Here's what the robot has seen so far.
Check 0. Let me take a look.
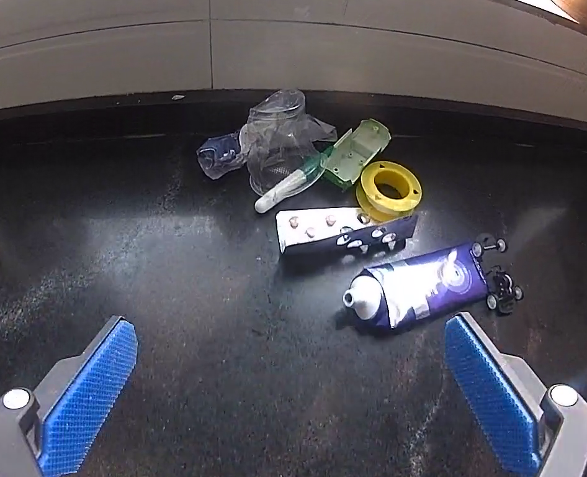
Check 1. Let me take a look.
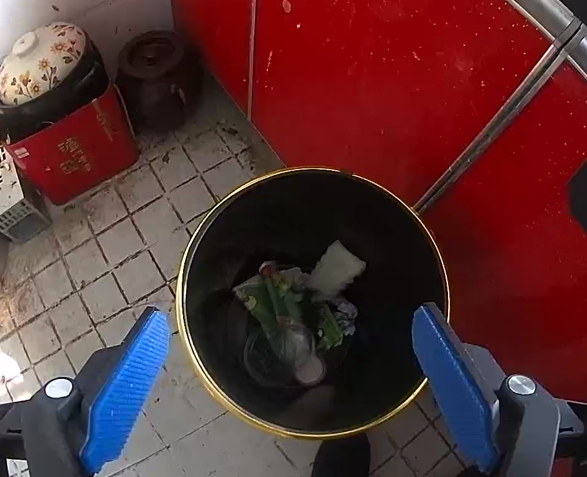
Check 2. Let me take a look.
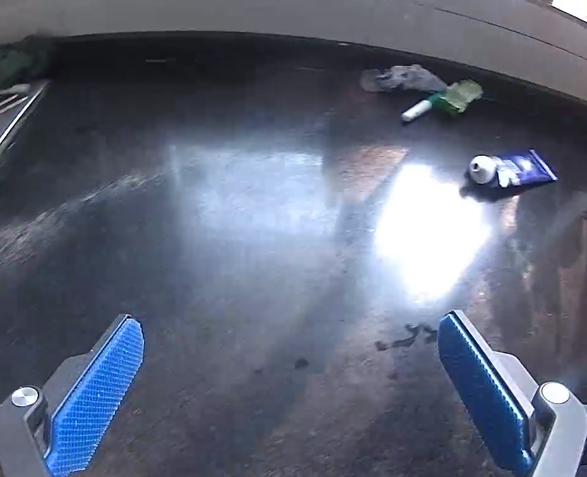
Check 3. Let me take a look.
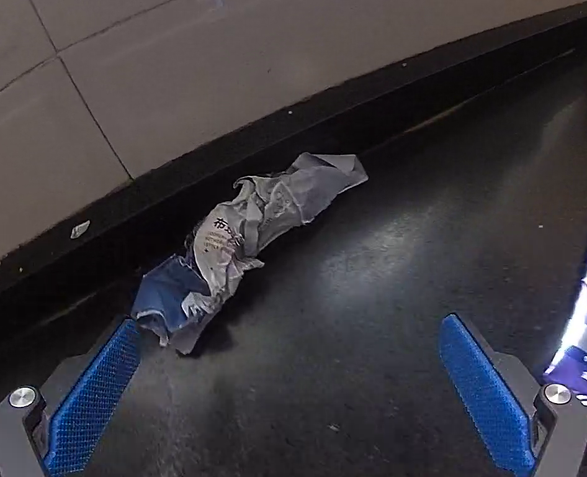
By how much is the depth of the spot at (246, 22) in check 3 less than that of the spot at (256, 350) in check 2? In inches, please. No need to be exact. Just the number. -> 5
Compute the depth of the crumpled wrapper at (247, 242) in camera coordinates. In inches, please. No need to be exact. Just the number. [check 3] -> 6
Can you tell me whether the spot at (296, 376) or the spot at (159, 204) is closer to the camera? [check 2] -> spot at (296, 376)
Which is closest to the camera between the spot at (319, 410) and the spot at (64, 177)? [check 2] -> spot at (319, 410)
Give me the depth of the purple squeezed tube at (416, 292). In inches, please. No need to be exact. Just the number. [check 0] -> 11
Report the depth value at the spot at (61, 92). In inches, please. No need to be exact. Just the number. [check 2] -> 16
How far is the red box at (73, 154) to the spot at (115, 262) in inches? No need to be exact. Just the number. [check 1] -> 10
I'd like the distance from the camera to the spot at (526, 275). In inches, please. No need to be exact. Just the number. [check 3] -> 7
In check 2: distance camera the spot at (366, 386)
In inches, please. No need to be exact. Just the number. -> 10
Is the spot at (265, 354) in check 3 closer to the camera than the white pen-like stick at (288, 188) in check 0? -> Yep.
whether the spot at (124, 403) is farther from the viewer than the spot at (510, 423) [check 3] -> Yep.
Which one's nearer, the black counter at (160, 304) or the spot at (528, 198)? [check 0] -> black counter at (160, 304)
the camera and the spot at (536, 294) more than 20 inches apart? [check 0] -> Nope.
